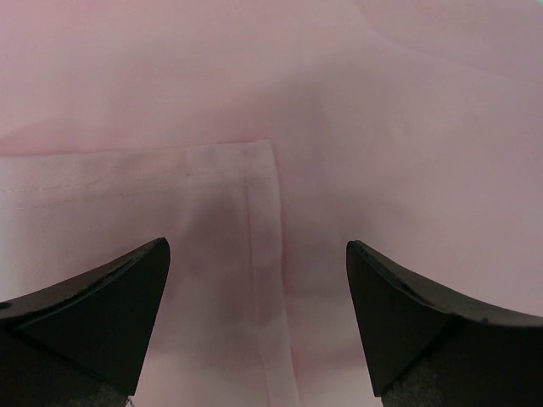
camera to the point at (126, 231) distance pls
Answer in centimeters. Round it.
approx. 16cm
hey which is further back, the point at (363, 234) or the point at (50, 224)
the point at (363, 234)
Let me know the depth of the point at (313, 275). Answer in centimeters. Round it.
approx. 17cm
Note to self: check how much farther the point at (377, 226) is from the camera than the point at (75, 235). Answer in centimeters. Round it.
approx. 2cm
